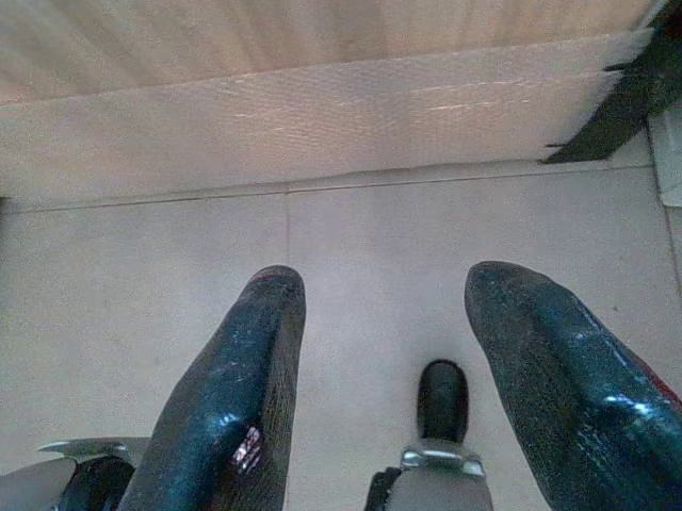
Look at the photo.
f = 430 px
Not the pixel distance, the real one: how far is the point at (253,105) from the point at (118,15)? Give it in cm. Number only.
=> 15.8
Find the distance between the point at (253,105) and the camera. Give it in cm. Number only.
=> 47.8
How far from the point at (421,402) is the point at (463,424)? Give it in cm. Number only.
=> 6.2
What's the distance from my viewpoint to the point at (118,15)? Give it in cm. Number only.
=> 34.8
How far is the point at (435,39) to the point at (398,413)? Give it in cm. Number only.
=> 50.6
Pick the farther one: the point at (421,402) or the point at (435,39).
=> point at (421,402)
